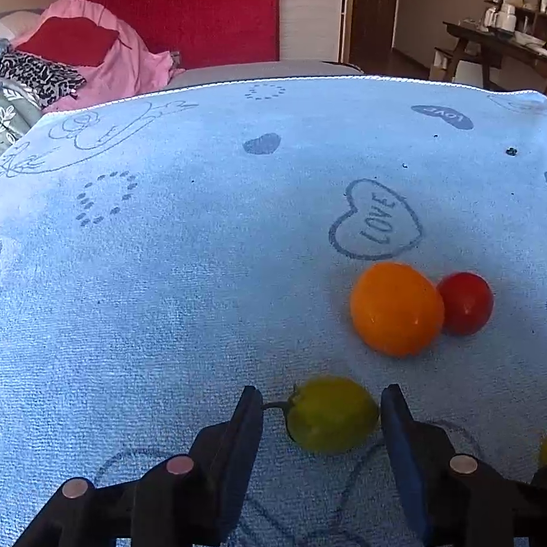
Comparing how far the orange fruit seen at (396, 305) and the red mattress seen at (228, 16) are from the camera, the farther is the red mattress.
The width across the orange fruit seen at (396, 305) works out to 4 centimeters.
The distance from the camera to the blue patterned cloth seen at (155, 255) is 18 centimeters.
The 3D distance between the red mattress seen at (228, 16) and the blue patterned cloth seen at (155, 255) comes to 294 centimeters.
